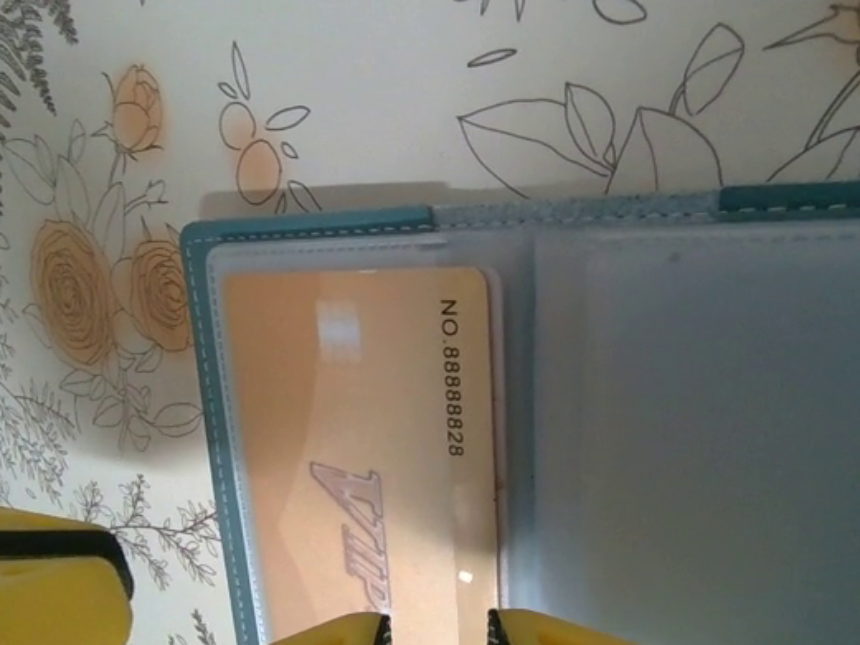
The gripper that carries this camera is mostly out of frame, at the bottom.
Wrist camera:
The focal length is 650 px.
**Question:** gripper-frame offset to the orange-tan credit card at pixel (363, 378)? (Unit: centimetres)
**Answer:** Move the gripper 1.2 centimetres to the left, 2.9 centimetres up and 2.9 centimetres forward.

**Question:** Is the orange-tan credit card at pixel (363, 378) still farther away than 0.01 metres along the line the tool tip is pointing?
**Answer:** Yep.

